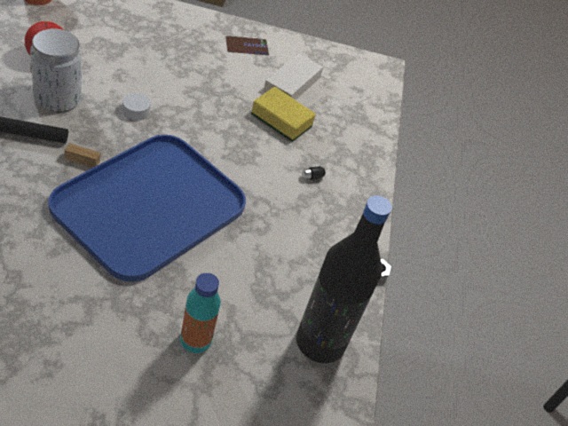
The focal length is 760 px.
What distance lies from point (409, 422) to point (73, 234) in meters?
1.08

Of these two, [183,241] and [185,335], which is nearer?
[185,335]

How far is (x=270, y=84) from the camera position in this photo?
1448 millimetres

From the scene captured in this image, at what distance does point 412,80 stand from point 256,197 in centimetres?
169.2

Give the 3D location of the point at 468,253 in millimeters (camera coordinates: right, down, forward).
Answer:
(556, 122, 2292)

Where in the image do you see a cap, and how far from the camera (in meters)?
[136,106], 1.337 meters

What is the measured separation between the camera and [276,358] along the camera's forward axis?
3.544 feet

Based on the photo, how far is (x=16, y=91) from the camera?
1335mm

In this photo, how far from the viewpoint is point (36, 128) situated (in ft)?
4.11

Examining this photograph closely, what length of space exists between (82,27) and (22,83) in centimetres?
20.7

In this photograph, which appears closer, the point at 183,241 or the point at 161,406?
the point at 161,406

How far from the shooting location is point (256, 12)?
9.558ft

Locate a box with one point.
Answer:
(295,76)

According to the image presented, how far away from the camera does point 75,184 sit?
1.22 m

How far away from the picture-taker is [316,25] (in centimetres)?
293.7

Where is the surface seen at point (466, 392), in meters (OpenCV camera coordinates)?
(0.472, 0.465, 1.963)

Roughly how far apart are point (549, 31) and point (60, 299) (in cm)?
276.3

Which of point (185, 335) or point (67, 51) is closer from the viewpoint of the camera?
point (185, 335)

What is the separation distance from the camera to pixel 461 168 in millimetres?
2545
